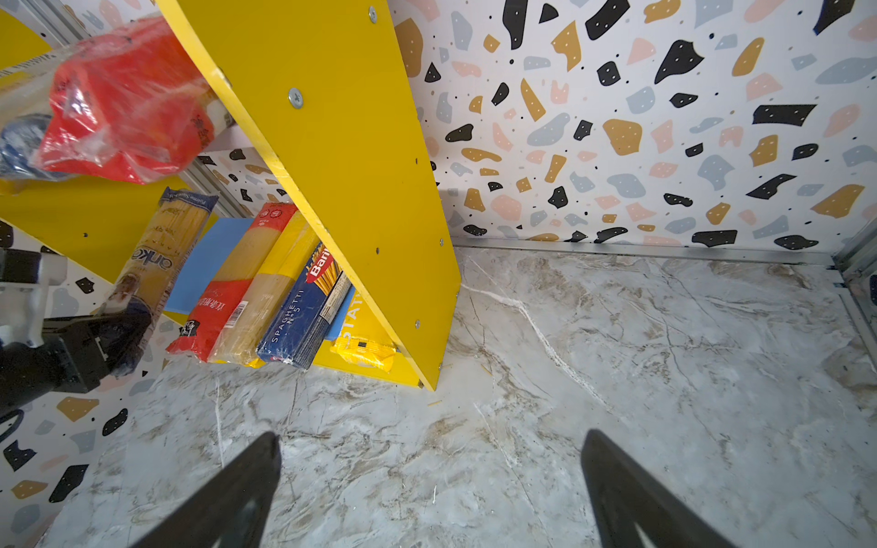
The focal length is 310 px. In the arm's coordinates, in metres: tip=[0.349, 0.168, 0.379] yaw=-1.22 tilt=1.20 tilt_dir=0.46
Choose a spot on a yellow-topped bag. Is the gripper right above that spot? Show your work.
Yellow-topped bag: pixel (363, 345)
Going straight down, the gripper lands at: (509, 525)
Error right in the picture ≈ -0.125 m
Error up in the picture ≈ 0.144 m
Picture right, in the arm's axes = (cos(yaw), sin(yaw)) = (cos(-1.22), sin(-1.22)) = (0.344, -0.939)
Picture up, in the arm's axes = (-sin(yaw), cos(yaw)) = (0.939, 0.344)
Move = error right · picture right + error up · picture up = -0.125 · (0.344, -0.939) + 0.144 · (0.939, 0.344) = (0.092, 0.167) m
Goal = tip + move = (0.349, 0.168) + (0.092, 0.167) = (0.441, 0.335) m
Distance to move = √(0.092² + 0.167²) = 0.191 m
Lined up (within 0.02 m)? 0.191 ≥ 0.02, so no
